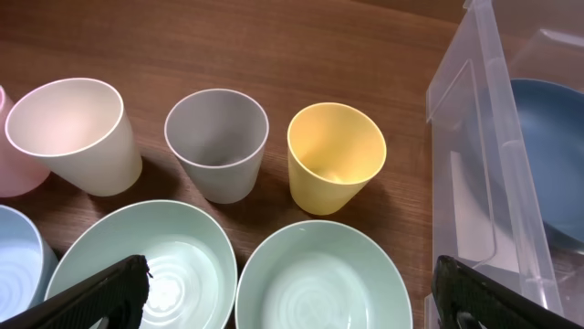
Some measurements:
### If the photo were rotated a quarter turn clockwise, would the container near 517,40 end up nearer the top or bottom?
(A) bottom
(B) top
(A) bottom

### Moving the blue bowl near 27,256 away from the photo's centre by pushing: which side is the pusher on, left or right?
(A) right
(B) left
(A) right

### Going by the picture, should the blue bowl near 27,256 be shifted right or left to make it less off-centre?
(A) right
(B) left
(A) right

